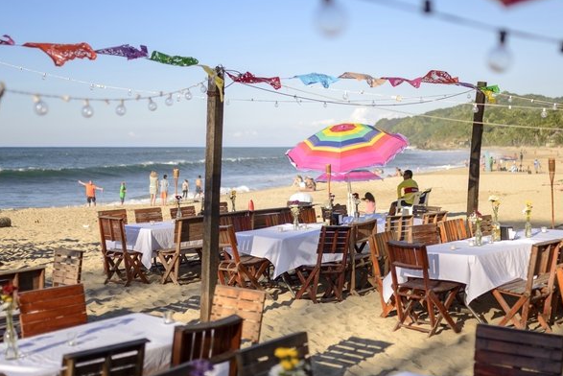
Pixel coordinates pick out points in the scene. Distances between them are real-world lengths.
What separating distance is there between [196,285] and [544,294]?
4812mm

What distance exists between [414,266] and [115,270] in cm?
499

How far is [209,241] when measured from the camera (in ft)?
25.5

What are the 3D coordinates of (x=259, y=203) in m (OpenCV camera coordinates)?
(-0.88, 0.63, 29.95)

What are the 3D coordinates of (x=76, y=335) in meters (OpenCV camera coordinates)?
(-1.41, 1.01, 5.20)

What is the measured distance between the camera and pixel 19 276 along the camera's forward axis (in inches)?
269

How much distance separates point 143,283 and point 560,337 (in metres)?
7.33

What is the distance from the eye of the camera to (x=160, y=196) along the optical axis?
3640 cm

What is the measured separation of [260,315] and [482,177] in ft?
124

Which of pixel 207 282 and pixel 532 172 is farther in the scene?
pixel 532 172

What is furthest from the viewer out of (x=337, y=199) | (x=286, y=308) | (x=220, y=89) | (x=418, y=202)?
(x=337, y=199)

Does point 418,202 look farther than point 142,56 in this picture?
Yes

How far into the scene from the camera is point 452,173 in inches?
2019

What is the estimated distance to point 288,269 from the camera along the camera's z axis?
9405mm

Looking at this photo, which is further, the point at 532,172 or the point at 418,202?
the point at 532,172

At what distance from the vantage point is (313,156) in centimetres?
1197

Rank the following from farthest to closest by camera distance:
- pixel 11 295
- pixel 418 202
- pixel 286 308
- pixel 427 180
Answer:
pixel 427 180 → pixel 418 202 → pixel 286 308 → pixel 11 295

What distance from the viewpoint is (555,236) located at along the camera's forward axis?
9238 mm

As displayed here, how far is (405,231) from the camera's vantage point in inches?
377

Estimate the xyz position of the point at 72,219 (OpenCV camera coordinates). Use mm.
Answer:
(-6436, 952, 23153)

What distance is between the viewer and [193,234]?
35.0 ft

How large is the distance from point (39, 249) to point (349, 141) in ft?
21.9

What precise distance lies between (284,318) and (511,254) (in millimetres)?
2605
